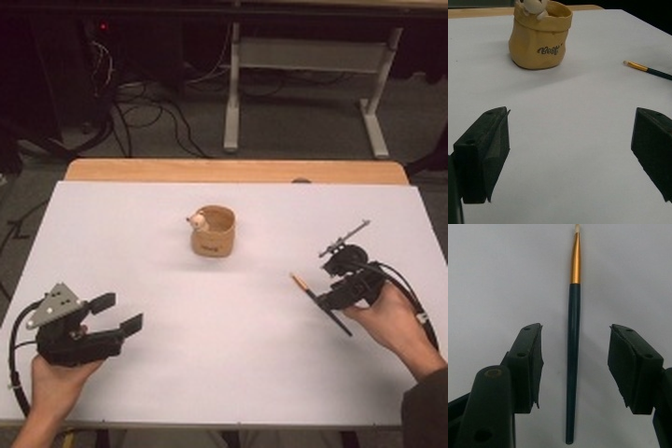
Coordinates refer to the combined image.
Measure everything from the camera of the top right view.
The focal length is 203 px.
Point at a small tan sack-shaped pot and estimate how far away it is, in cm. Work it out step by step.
Pixel: (540, 39)
Edges: (512, 30), (566, 39)
Size in pixels = √((566 - 512)² + (39 - 30)²) = 55 px
Actual size ≈ 7.4 cm
Depth = focal length · actual size / size in pixels = 203 · 7.4 / 55 = 27.3 cm
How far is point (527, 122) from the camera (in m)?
0.223
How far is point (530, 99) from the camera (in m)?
0.252
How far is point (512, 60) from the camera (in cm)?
29.4
